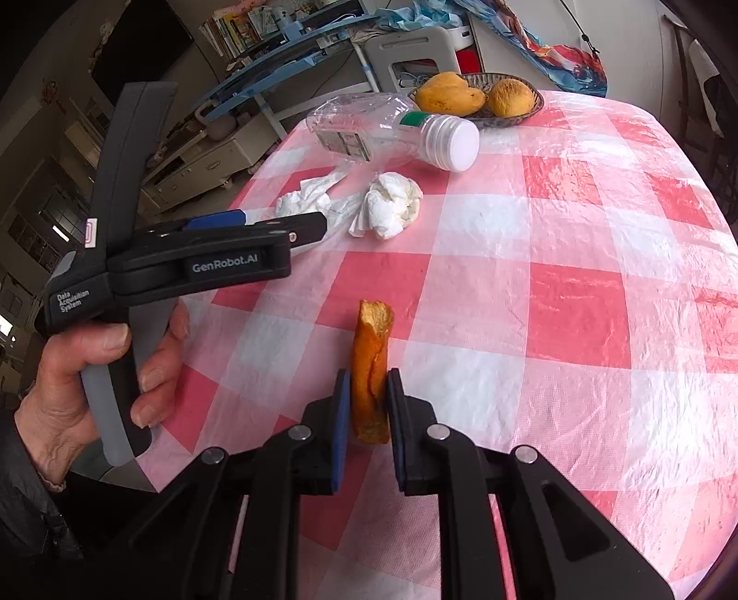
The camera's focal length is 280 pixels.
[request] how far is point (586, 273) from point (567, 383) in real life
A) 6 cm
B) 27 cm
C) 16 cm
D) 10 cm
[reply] A)
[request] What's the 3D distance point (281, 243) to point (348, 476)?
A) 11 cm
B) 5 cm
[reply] A)
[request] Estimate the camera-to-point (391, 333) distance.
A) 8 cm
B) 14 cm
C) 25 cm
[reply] B)
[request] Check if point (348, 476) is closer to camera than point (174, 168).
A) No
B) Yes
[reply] B)
